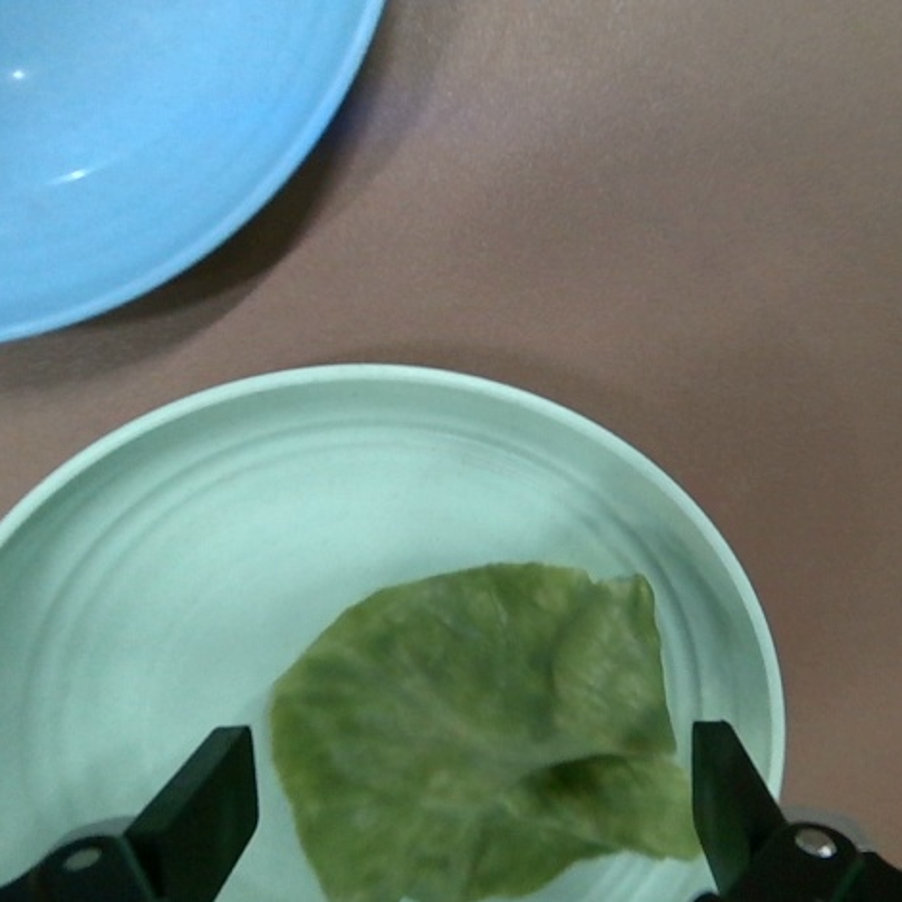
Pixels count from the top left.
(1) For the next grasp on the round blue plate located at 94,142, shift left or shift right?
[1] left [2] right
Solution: [1]
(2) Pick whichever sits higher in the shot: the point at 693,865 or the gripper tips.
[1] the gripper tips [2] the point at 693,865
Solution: [1]
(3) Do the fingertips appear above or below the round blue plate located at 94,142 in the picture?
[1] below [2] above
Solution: [1]
